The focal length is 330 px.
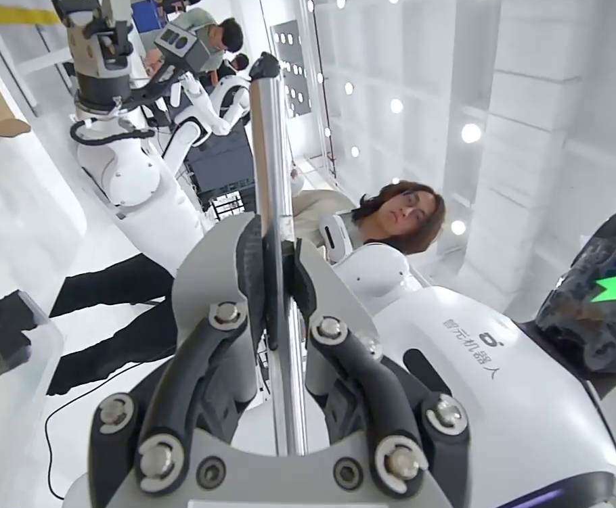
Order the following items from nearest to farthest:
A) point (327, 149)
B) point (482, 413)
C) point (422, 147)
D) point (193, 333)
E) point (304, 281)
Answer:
point (193, 333) → point (304, 281) → point (482, 413) → point (422, 147) → point (327, 149)

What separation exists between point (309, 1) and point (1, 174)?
258.31 inches

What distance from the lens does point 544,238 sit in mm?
3632

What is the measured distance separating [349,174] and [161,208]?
6.220m

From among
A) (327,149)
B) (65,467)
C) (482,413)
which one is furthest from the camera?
(327,149)

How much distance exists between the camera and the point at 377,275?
533mm

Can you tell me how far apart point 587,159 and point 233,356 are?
3.806 metres

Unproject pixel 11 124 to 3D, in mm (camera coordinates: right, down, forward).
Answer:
(-418, -183, 402)

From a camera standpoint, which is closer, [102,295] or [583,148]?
[102,295]

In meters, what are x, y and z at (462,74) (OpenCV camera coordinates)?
(1.682, -1.948, 3.543)

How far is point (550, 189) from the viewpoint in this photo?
334.5 cm

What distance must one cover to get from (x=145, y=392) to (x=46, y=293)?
483mm

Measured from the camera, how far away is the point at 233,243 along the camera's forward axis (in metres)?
0.109

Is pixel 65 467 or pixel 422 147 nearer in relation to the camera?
pixel 65 467

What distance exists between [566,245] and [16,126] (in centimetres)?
435.0

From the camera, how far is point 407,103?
450.9 centimetres

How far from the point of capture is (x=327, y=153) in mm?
6287

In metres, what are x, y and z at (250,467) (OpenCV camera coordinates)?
(-0.011, 0.040, 0.059)

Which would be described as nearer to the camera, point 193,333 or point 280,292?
point 193,333

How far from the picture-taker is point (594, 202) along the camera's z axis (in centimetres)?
299.1

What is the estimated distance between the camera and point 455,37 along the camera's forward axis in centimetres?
340.5

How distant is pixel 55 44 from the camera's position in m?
2.112

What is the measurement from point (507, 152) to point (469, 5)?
151.0cm
